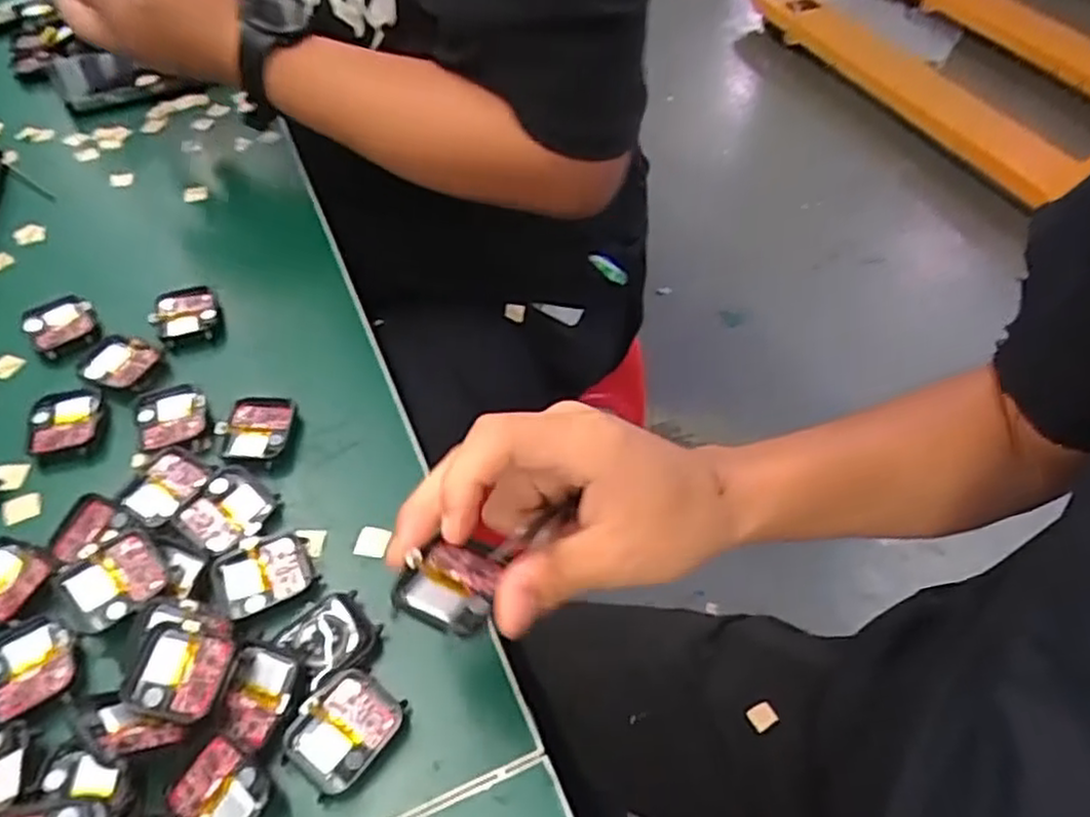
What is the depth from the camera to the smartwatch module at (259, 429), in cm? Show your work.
Edge pixels: (226, 429), (293, 429)
Physical span across the view ≈ 3.7 cm
Span in the image = 293 - 226 = 67 px
Focal length ≈ 730 px
Distance = focal length * physical span / span in the image = 730 * 3.7 / 67 = 40.3 cm
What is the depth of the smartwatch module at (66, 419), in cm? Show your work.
Edge pixels: (27, 422), (105, 422)
Physical span across the view ≈ 4.4 cm
Span in the image = 105 - 27 = 78 px
Distance = focal length * physical span / span in the image = 730 * 4.4 / 78 = 41.2 cm
